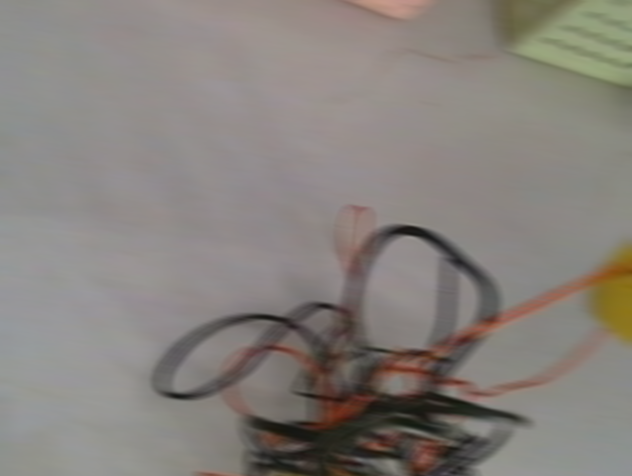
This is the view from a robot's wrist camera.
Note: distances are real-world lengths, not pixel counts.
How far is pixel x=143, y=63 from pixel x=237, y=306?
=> approximately 11.2 cm
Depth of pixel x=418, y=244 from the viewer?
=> approximately 34.0 cm
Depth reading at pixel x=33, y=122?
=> approximately 27.0 cm
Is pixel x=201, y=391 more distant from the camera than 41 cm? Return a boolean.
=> false
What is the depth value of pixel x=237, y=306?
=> approximately 29.0 cm
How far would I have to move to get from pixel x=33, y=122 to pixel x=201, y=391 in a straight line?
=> approximately 12.5 cm
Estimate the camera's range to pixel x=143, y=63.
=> approximately 29.8 cm
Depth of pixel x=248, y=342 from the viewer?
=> approximately 28.8 cm
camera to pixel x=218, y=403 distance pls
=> approximately 27.6 cm
